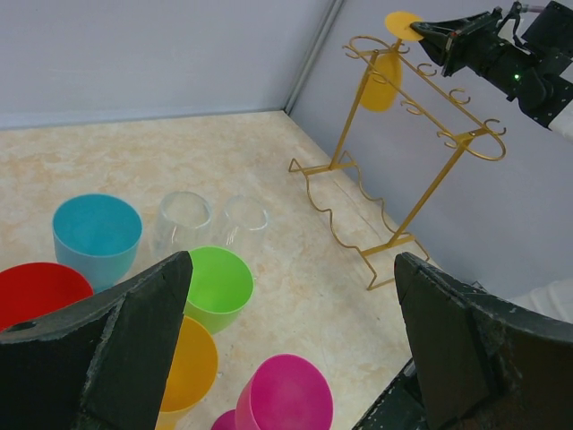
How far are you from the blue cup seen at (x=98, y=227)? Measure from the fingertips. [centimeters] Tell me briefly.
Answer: roughly 33.5 centimetres
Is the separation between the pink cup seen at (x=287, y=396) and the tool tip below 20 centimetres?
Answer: No.
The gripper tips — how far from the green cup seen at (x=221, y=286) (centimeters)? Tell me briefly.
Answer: 29.0 centimetres.
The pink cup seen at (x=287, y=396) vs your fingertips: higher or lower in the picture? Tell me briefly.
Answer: In the picture, the pink cup seen at (x=287, y=396) appears lower than the fingertips.
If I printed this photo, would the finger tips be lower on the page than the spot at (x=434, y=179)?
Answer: Yes.
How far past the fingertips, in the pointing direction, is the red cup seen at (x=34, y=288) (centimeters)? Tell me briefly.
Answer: 6.6 centimetres along the approach axis.
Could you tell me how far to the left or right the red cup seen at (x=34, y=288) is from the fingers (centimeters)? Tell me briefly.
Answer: My estimate is 23.2 centimetres to the left.
